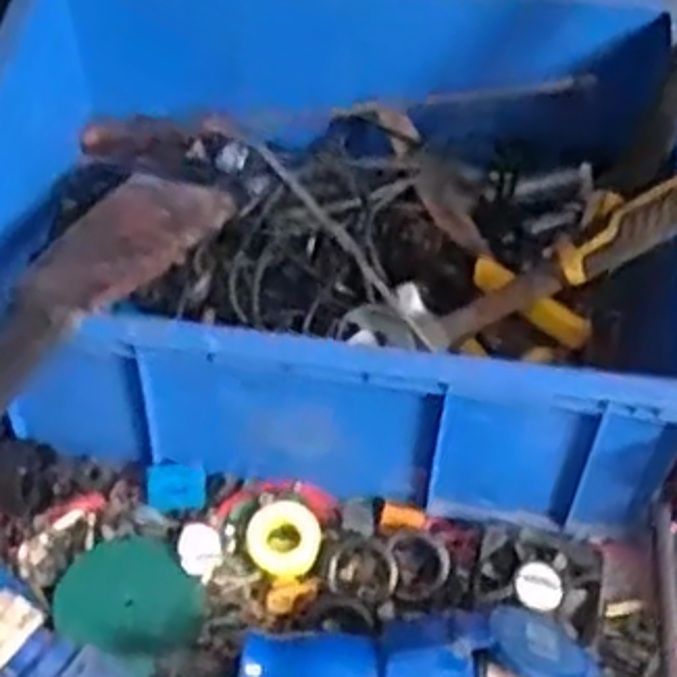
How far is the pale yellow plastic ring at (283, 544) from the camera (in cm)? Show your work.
Edges: (283, 498), (283, 581)
True size: about 5.4 cm
Size in the image = 581 - 498 = 83 px
Focal length: about 1280 px
Distance from the camera = focal length * true size / size in the image = 1280 * 5.4 / 83 = 83.3 cm
